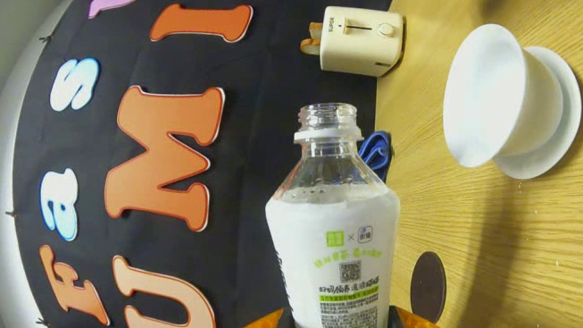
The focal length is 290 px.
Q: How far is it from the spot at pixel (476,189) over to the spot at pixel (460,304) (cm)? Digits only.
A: 10.4
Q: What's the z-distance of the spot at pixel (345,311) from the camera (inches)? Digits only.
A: 3.7
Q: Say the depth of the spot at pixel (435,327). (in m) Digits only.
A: 0.094
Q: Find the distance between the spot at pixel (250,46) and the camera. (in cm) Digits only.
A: 63.9
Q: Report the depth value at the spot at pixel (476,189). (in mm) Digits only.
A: 184
